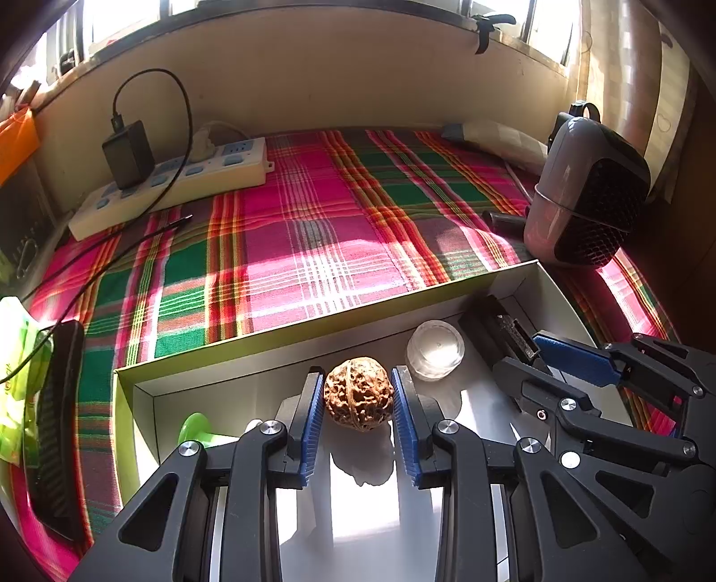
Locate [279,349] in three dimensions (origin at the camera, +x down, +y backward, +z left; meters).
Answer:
(0.020, -0.119, 0.035)

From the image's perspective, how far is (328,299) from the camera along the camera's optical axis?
16.2cm

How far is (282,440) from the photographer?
74 millimetres

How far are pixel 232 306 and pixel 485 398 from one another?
15.3cm

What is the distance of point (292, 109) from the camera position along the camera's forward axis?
29.7 centimetres

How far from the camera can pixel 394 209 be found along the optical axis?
0.220 m

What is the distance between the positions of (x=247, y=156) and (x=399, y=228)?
0.533 ft

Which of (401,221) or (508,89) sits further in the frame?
(508,89)

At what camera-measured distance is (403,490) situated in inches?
4.05

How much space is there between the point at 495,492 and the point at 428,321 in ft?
0.320

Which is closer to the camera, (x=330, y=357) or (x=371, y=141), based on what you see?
(x=330, y=357)

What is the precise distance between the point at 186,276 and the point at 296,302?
0.086 metres

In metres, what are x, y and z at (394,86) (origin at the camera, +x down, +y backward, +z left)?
(-0.311, -0.301, -0.053)

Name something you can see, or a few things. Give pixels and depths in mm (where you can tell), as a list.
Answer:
- green packet (18, 372)
- shallow white box (287, 347): 120 mm
- black charger (129, 155)
- white power strip (175, 188): 204 mm
- small clear round jar (435, 344)
- brown walnut (359, 393): 102 mm

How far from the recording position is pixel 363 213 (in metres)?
0.215

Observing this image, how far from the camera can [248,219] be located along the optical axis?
0.665 ft

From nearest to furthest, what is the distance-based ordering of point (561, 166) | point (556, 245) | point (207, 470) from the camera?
point (207, 470), point (561, 166), point (556, 245)

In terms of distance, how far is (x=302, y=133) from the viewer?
12.43 inches
